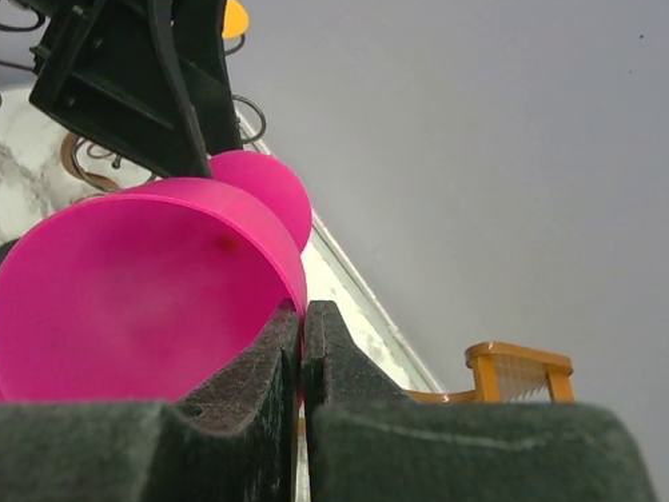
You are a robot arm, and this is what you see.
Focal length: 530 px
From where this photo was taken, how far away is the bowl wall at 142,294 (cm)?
17.9cm
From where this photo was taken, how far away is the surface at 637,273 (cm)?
53.9cm
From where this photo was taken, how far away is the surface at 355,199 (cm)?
79.2cm
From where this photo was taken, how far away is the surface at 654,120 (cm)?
48.0cm
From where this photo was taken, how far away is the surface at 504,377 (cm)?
47.4cm
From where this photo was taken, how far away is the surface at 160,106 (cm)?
24.3cm
